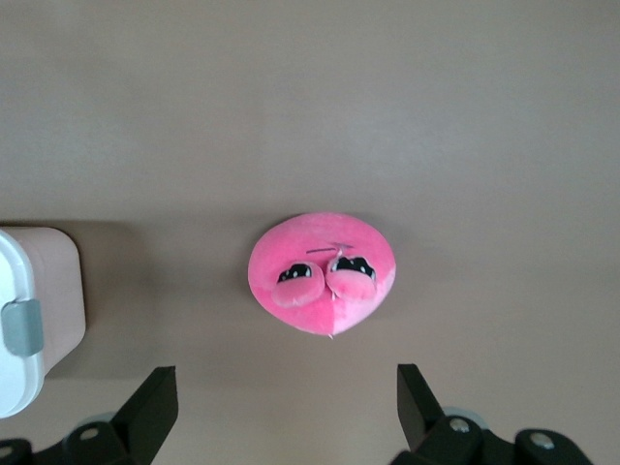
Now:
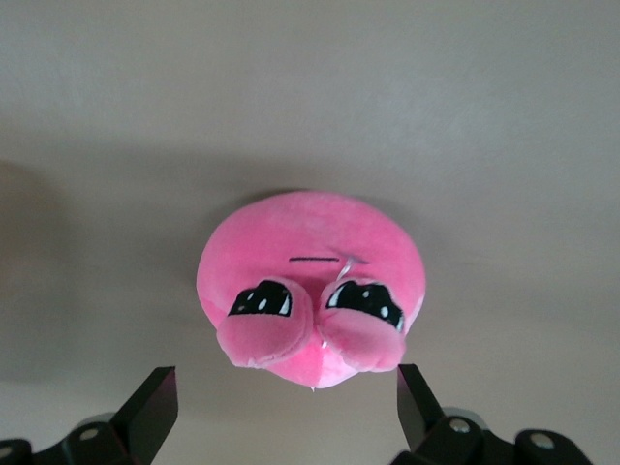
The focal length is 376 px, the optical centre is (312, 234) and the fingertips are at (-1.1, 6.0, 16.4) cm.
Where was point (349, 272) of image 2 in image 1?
[342, 254]
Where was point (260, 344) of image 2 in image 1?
[297, 291]
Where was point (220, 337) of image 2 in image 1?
[273, 297]
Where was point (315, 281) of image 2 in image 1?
[323, 261]
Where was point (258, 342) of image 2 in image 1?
[296, 290]
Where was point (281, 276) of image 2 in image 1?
[303, 261]
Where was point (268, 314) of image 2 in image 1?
[299, 277]
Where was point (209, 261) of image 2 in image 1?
[255, 262]
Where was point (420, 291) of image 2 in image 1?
[391, 265]
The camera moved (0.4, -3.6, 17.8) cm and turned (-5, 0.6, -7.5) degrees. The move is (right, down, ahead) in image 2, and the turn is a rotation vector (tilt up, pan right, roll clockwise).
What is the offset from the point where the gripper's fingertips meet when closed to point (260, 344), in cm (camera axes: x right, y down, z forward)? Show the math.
In image 1: (297, 291)
Lens distortion: small
Corrected for the turn = (297, 291) rotated by (5, -0.6, 7.5) degrees = (288, 255)
Disparity in y = 255 - 344 = -89 px
Pixels from centre = 255 - 234 = 21 px
Depth = (focal length * move down - pixels from centre * move ahead) / disparity = (376 * (-3.6) - 21 * 17.8) / (-89) = (-1353.6 - 373.8) / (-89) = -1727.4 / (-89) = 19.4 cm
Right of the camera = (x - centre x) * depth / focal length = (260 - 312) * 19.4 / 376 = -2.7 cm
Down from the camera = (y - centre y) * depth / focal length = (344 - 234) * 19.4 / 376 = 5.7 cm
From the fingertips = (right, down, depth) - fingertips = (-2.7, 5.7, 19.4) - (-1.1, 6.0, 16.4) = (-1.6, -0.3, 3.0) cm
Between the fingers? no
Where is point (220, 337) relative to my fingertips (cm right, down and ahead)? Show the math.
In image 1: (273, 297)
Lens distortion: small
Corrected for the turn = (273, 297) rotated by (5, -0.6, 7.5) degrees = (264, 258)
Disparity in y = 258 - 337 = -79 px
Pixels from centre = 258 - 234 = 24 px
Depth = (focal length * move down - pixels from centre * move ahead) / disparity = (376 * (-3.6) - 24 * 17.8) / (-79) = (-1353.6 - 427.2) / (-79) = -1780.8 / (-79) = 22.5 cm
Right of the camera = (x - centre x) * depth / focal length = (220 - 312) * 22.5 / 376 = -5.5 cm
Down from the camera = (y - centre y) * depth / focal length = (337 - 234) * 22.5 / 376 = 6.2 cm
From the fingertips = (right, down, depth) - fingertips = (-5.5, 6.2, 22.5) - (-1.1, 6.0, 16.4) = (-4.4, 0.2, 6.1) cm
Between the fingers? no
